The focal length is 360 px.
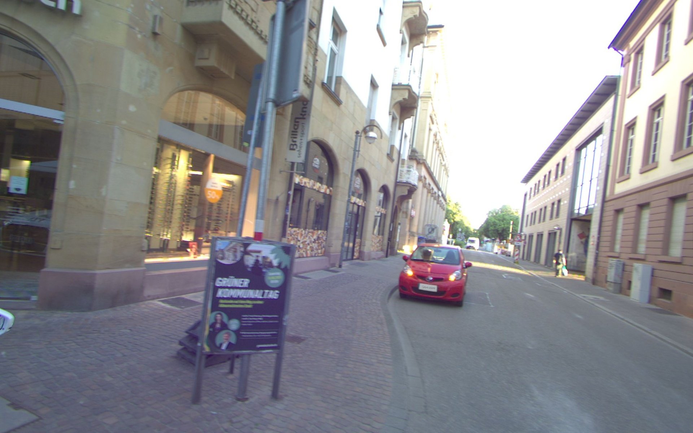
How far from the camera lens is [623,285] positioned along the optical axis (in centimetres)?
1660

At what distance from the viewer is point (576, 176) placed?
1099 inches

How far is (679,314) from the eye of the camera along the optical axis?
39.2 ft

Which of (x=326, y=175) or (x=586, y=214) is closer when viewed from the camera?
(x=326, y=175)

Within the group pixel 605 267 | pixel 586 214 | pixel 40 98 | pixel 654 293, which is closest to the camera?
pixel 40 98

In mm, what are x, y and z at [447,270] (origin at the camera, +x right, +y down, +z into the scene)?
(2414, 1031, 8667)

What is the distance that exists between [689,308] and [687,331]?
342cm

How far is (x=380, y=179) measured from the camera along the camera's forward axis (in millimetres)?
16881

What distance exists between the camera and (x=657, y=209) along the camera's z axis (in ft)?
47.2

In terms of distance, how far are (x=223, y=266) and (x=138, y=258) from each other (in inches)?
80.7

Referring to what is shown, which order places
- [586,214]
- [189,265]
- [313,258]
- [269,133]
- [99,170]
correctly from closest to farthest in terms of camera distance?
[269,133]
[99,170]
[189,265]
[313,258]
[586,214]

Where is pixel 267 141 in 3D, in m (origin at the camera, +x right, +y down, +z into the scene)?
(-0.67, -0.68, 2.97)

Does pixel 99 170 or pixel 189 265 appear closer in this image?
pixel 99 170

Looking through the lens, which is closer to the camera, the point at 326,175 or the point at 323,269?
the point at 323,269

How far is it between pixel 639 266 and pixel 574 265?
1450 centimetres

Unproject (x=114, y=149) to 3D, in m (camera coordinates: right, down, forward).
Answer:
(-2.94, -0.93, 4.48)

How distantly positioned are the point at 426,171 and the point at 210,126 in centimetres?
2423

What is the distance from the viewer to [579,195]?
26.1 m

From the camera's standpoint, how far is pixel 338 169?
38.7 ft

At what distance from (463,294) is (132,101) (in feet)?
24.2

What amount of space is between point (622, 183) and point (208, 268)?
2061cm

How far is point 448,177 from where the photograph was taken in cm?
5548

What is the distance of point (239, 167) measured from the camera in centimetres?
854
